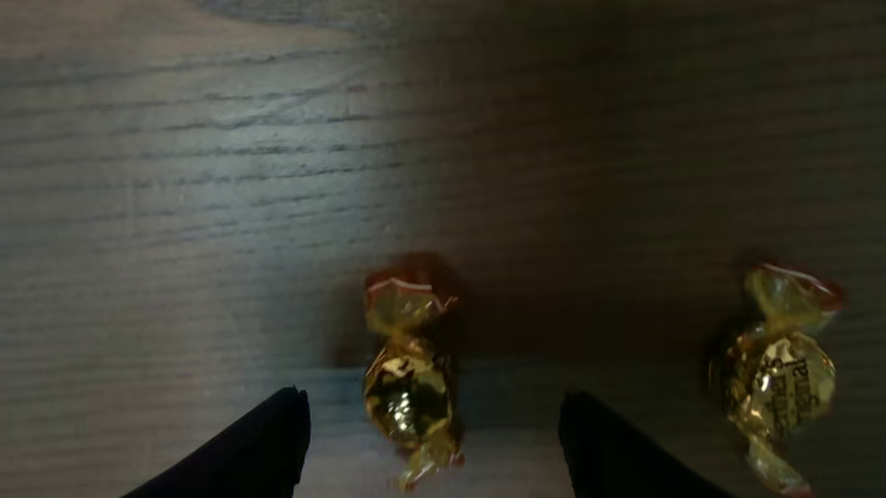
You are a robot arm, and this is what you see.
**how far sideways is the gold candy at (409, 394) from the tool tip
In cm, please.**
Left 0.7cm.

